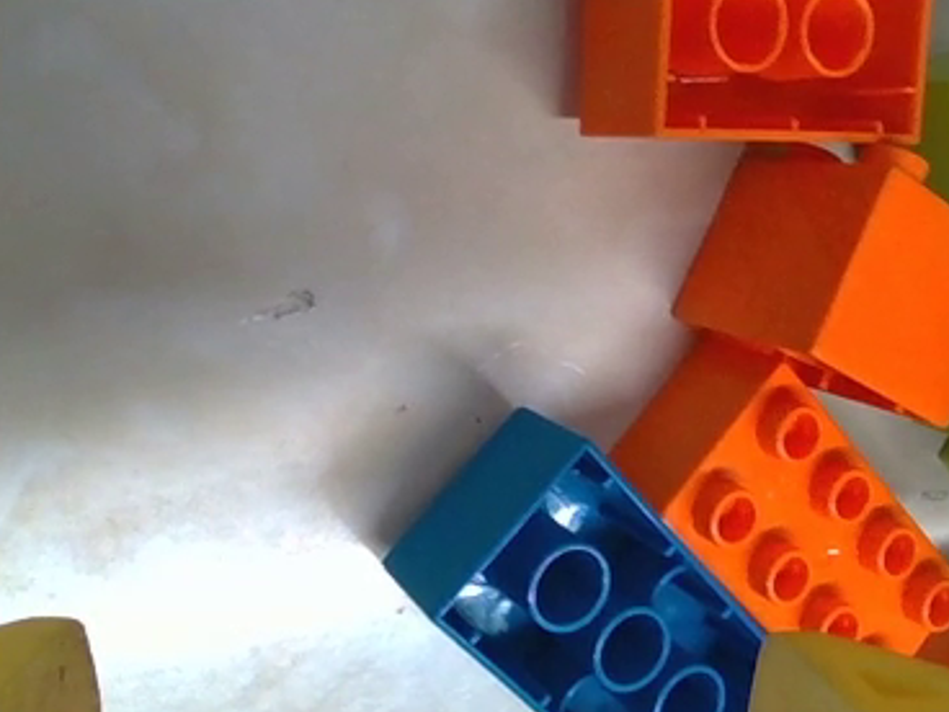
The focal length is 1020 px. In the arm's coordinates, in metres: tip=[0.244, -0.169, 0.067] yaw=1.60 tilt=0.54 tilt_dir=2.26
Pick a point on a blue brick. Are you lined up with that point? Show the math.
Blue brick: pixel (542, 566)
Going straight down, the gripper lands at: (260, 499)
Error right in the picture ≈ 0.033 m
Error up in the picture ≈ -0.008 m
Picture right, in the arm's axes = (cos(yaw), sin(yaw)) = (cos(1.60), sin(1.60)) = (-0.029, 1.000)
Picture up, in the arm's axes = (-sin(yaw), cos(yaw)) = (-1.000, -0.029)
Move = error right * picture right + error up * picture up = 0.033 * (-0.029, 1.000) + (-0.008) * (-1.000, -0.029) = (0.007, 0.033) m
New position = tip + move = (0.244, -0.169) + (0.007, 0.033) = (0.251, -0.136) m
Distance to move = sqrt(0.007^2 + 0.033^2) = 0.034 m
Lined up (within 0.02 m)? 0.034 >= 0.02, so no
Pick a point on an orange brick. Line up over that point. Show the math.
Orange brick: pixel (834, 264)
Going straight down, the gripper lands at: (260, 499)
Error right in the picture ≈ 0.073 m
Error up in the picture ≈ 0.033 m
Picture right, in the arm's axes = (cos(yaw), sin(yaw)) = (cos(1.60), sin(1.60)) = (-0.029, 1.000)
Picture up, in the arm's axes = (-sin(yaw), cos(yaw)) = (-1.000, -0.029)
Move = error right * picture right + error up * picture up = 0.073 * (-0.029, 1.000) + 0.033 * (-1.000, -0.029) = (-0.035, 0.072) m
New position = tip + move = (0.244, -0.169) + (-0.035, 0.072) = (0.209, -0.097) m
Distance to move = sqrt((-0.035)^2 + 0.072^2) = 0.080 m
Lined up already (within 0.02 m)? 0.080 >= 0.02, so no
